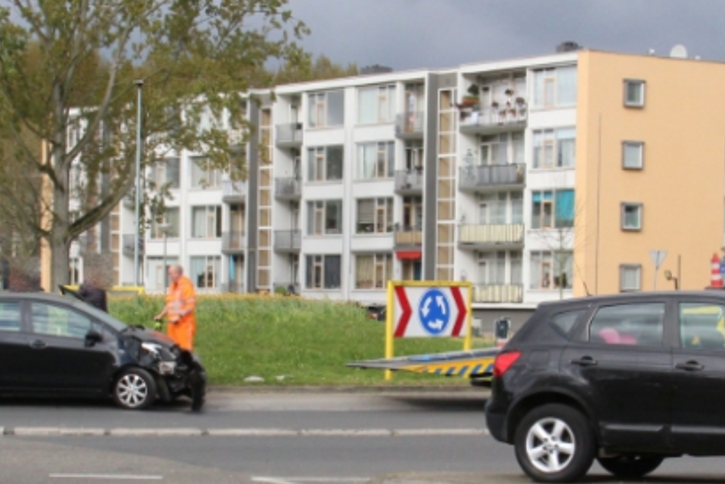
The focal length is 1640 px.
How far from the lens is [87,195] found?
40.7m

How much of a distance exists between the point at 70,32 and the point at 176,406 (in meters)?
16.5

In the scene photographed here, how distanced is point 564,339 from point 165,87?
84.2 ft

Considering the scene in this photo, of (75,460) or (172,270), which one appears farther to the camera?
(172,270)

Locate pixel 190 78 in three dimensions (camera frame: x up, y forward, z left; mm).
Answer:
(3749, 38228, 3975)

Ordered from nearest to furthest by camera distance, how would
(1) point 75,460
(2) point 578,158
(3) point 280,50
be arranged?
(1) point 75,460, (3) point 280,50, (2) point 578,158

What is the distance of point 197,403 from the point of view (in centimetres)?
2278

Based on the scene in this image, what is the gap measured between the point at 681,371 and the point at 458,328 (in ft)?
47.3

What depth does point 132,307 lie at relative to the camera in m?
33.2

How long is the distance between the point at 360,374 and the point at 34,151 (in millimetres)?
16826

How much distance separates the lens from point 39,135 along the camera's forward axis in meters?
39.1

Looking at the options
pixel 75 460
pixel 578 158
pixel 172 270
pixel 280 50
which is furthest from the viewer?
pixel 578 158

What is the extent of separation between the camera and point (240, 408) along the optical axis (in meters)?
23.7

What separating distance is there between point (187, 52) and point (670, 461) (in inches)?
946

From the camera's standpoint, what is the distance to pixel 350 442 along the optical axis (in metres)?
19.1

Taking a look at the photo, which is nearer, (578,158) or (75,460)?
(75,460)

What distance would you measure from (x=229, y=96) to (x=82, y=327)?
1595 cm

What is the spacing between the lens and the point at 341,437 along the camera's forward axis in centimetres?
1982

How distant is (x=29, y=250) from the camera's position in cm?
4225

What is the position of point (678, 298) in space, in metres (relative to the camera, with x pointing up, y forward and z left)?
(-0.48, 13.94, -2.65)

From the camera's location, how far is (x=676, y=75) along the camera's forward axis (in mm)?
80764

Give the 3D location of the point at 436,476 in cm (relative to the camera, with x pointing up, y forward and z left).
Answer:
(-207, 1445, -66)
